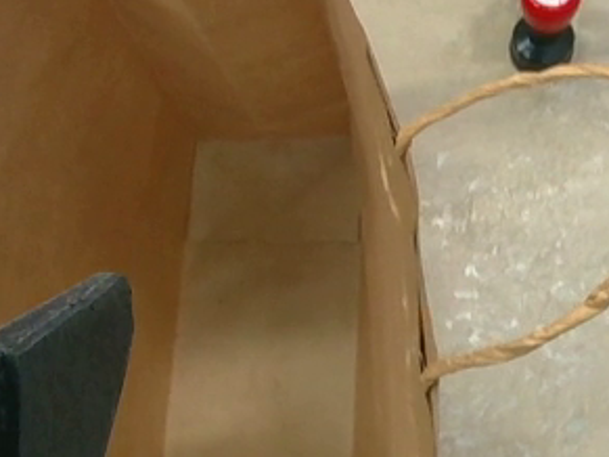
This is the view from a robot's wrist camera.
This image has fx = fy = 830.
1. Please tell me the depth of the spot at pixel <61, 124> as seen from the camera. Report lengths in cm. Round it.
approximately 38cm
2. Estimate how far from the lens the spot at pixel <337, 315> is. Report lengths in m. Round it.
approximately 0.50m
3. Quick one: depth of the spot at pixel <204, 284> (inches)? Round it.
approximately 20in
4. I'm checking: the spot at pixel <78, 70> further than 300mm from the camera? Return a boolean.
true
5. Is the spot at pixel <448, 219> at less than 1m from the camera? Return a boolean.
true
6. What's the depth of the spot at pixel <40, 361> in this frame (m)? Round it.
approximately 0.11m
